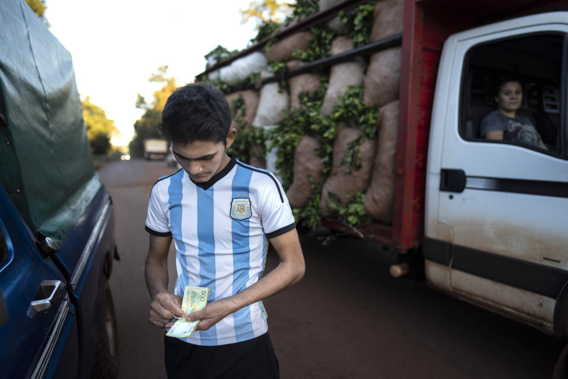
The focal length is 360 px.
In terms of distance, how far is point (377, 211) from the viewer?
3.22 metres

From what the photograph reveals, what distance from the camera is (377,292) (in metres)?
4.18

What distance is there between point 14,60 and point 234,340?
168cm

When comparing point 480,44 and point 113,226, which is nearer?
point 480,44

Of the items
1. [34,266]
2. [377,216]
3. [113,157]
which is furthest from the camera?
[113,157]

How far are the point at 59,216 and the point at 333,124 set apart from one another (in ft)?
7.93

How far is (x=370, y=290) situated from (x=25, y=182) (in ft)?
11.8

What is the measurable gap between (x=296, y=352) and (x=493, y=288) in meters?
1.60

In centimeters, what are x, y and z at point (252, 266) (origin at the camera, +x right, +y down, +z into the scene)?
(-12, 31, 146)

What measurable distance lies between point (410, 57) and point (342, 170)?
1147 mm

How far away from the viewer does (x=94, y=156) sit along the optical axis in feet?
116

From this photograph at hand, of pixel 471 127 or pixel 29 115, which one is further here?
pixel 471 127

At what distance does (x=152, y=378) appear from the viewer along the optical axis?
2.70 m

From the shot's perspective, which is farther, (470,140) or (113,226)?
(113,226)

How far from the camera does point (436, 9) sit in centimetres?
293

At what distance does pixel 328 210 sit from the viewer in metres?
3.69

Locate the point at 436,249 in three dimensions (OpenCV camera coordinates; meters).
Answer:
(1.25, 0.49, 2.98)

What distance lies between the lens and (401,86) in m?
2.96

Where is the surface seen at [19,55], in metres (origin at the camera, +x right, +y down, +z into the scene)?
(-1.35, -0.68, 1.84)

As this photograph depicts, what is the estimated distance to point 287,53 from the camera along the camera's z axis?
14.0 feet

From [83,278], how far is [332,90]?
2.72m

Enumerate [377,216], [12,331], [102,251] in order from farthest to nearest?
[377,216] → [102,251] → [12,331]

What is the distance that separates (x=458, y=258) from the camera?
2828 millimetres
